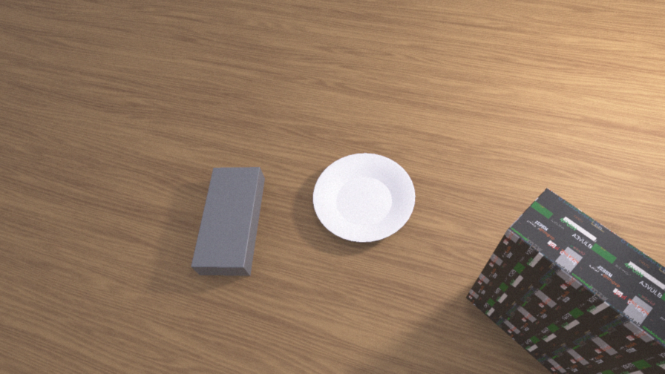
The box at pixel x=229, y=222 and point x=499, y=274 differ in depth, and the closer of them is point x=499, y=274.
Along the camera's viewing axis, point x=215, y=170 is 65cm out.
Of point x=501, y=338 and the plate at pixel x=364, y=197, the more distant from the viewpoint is the plate at pixel x=364, y=197.
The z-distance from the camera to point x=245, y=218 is 60cm.
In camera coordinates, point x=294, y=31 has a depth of 85cm.
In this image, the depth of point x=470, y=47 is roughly 78cm.
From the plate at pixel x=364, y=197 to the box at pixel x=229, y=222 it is 20cm.
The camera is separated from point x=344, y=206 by 63cm.
